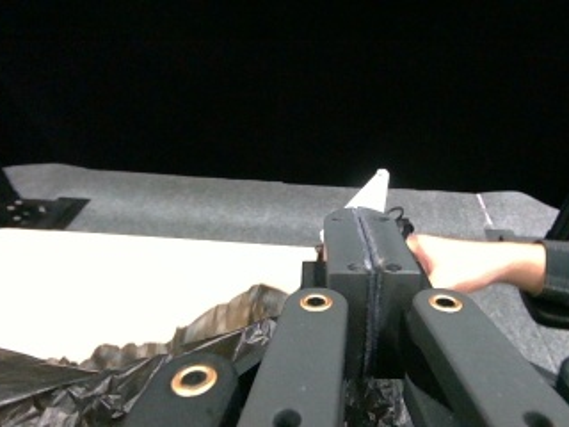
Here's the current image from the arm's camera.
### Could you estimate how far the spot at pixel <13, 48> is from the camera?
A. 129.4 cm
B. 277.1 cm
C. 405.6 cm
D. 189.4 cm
A

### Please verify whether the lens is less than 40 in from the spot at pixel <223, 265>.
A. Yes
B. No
A

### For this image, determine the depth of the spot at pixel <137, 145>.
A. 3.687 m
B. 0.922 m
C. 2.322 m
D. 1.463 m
D

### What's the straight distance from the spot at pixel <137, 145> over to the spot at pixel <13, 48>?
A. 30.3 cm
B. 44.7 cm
B

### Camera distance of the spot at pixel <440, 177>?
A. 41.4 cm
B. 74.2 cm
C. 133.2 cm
C

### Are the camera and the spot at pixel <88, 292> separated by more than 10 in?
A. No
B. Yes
B

